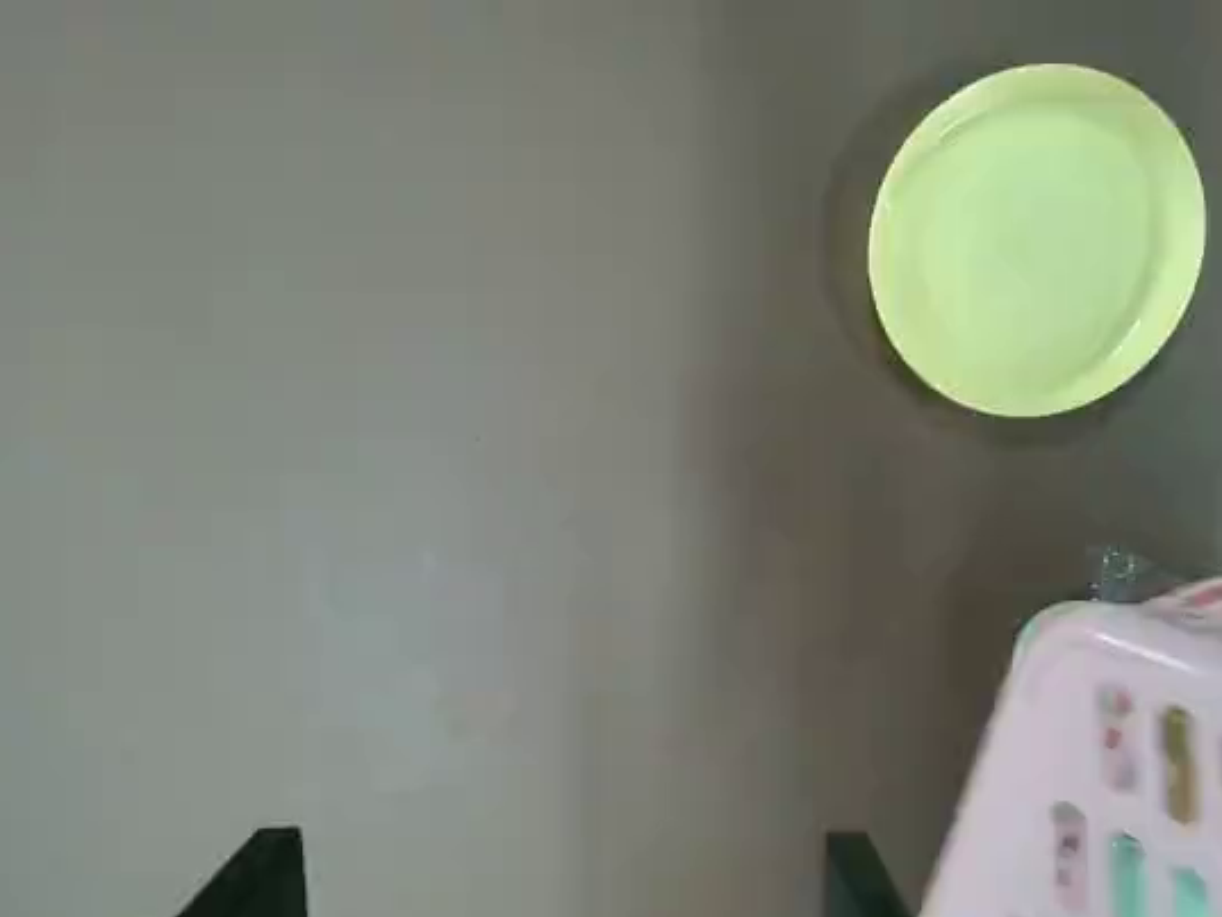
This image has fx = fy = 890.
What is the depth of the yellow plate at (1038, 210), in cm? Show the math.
Physical size ≈ 18.5 cm
Opposite edges: (1037, 67), (1037, 415)
Apparent size = 415 - 67 = 348 px
Depth = focal length * physical size / apparent size = 890 * 18.5 / 348 = 47.3 cm
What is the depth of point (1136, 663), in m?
0.316
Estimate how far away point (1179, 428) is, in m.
0.519
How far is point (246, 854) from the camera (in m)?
0.129
